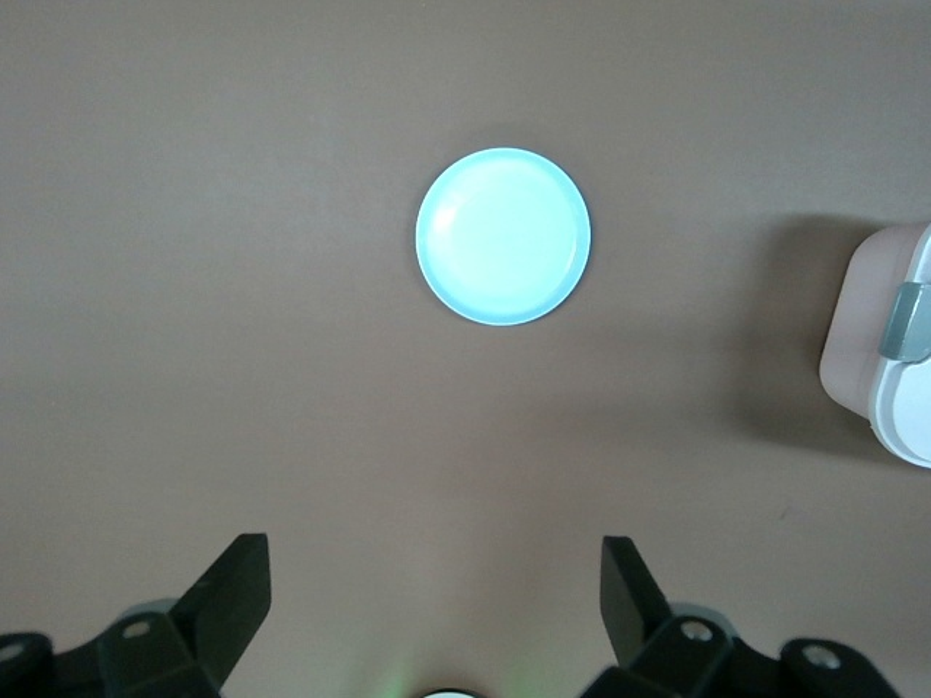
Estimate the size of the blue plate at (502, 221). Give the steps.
Real span: about 18.6 cm
Edges: (503, 149), (503, 325)
Span in the image = 325 - 149 = 176 px
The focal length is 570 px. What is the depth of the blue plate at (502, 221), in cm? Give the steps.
Distance = focal length * real span / span in the image = 570 * 18.6 / 176 = 60.2 cm
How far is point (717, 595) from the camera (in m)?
0.68
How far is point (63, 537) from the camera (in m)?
0.70
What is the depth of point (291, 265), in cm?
63.1
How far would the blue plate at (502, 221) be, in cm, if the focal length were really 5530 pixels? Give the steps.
Distance = focal length * real span / span in the image = 5530 * 18.6 / 176 = 584.4 cm
